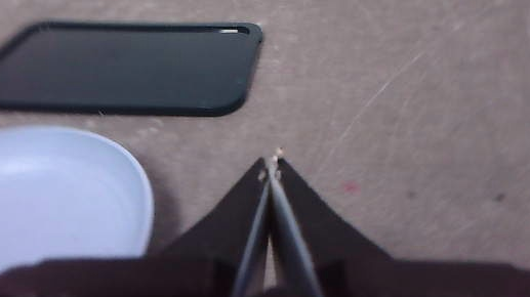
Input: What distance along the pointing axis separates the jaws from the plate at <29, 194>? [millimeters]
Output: 148
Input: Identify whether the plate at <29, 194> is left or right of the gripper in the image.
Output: left
